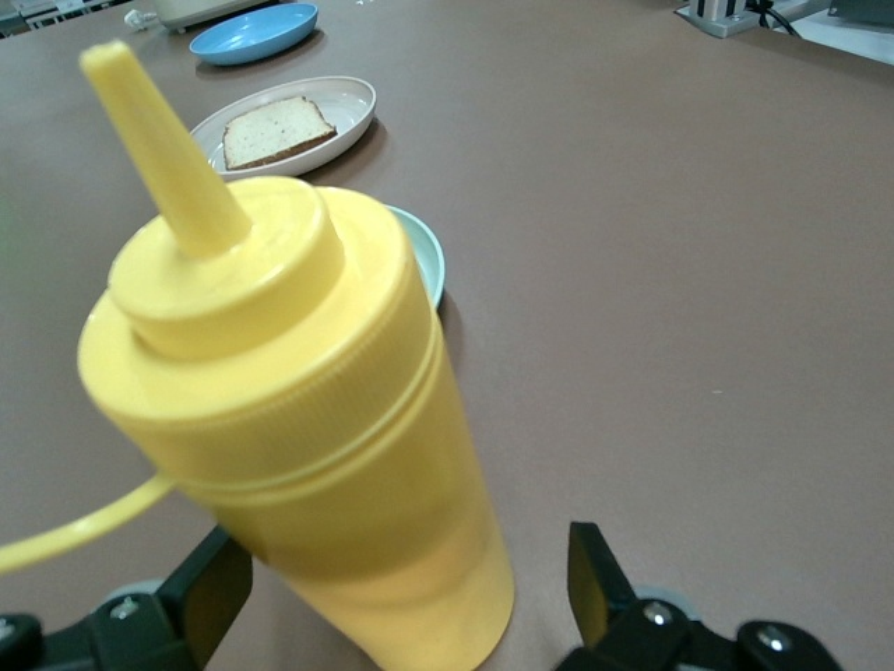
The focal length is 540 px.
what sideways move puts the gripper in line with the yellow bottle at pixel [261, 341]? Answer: 1.8 centimeters left
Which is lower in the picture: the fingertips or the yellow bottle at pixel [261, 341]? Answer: the fingertips
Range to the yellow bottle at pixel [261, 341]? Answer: 8.1 centimeters
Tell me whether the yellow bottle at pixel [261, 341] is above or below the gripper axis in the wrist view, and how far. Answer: 6.8 centimeters up
